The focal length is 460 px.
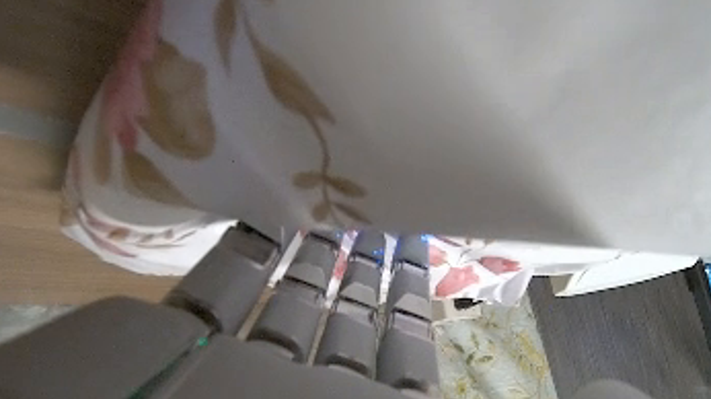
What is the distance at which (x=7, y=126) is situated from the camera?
165mm

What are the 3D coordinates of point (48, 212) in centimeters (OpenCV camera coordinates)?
(-14.4, 0.7, 22.7)

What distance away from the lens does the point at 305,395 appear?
64 millimetres

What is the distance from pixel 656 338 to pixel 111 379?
81.77 inches

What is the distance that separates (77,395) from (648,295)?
207.9 centimetres

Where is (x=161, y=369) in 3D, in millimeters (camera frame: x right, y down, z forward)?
(-27, 22, 64)

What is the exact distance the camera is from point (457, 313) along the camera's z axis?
2.549 ft

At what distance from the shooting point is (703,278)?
5.090 ft

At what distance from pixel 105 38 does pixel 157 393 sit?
4.26 inches

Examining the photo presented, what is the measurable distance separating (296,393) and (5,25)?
121 mm

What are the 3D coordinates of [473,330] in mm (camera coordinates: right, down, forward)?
(244, 248, 896)

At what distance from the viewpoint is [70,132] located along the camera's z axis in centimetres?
17.3

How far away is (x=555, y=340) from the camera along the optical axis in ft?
6.26

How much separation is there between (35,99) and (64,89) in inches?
0.43

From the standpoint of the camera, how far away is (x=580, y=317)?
186.5cm

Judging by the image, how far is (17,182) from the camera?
197mm

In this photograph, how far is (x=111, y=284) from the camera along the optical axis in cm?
35.1
